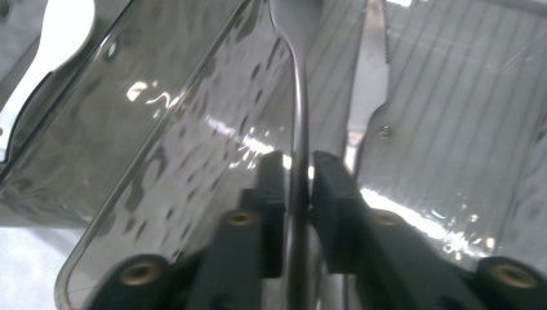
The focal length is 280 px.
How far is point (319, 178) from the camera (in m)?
0.086
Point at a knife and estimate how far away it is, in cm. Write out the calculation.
Location: (370, 80)
Opposite edges: (354, 84), (387, 89)
Size in pixels = √((387 - 354)² + (89 - 84)²) = 33 px
Physical size ≈ 2.0 cm
Depth = focal length · physical size / size in pixels = 280 · 2.0 / 33 = 17.0 cm
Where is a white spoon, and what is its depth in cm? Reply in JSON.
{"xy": [69, 16], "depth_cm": 19.5}
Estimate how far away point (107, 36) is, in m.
0.114
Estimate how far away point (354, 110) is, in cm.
17.2
